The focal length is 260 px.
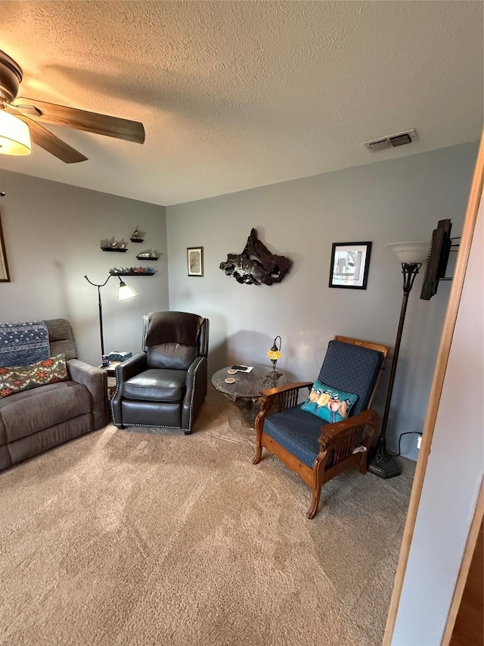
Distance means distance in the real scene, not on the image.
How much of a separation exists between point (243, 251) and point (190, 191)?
38.1 inches

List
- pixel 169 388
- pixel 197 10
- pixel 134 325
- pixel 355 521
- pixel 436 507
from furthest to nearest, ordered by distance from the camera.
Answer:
pixel 134 325 > pixel 169 388 > pixel 355 521 > pixel 197 10 > pixel 436 507

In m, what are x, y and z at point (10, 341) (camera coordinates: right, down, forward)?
(-2.13, 0.17, 2.36)

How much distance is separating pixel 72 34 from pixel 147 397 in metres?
2.32

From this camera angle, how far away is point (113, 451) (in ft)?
7.20

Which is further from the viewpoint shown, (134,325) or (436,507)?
(134,325)

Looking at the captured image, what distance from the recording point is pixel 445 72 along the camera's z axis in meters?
1.17

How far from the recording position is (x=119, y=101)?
1.45 m

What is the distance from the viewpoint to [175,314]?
3.01m

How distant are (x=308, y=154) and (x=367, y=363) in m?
1.71

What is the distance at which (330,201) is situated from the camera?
2.40m

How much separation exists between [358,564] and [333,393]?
1004mm

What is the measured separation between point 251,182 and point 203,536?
3.02m

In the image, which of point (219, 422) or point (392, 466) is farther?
point (219, 422)

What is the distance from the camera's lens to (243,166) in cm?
229

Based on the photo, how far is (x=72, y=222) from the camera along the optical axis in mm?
2943

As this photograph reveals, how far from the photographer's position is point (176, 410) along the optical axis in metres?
2.40

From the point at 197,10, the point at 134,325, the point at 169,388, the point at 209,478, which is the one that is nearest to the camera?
the point at 197,10

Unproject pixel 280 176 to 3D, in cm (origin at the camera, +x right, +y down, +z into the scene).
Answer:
(38, -145, 254)

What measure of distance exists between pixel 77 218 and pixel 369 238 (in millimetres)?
3150

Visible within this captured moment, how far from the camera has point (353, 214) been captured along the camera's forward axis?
2.30m

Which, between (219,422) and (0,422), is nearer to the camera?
(0,422)

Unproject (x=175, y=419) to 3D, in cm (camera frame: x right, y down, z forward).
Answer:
(-62, 90, 241)
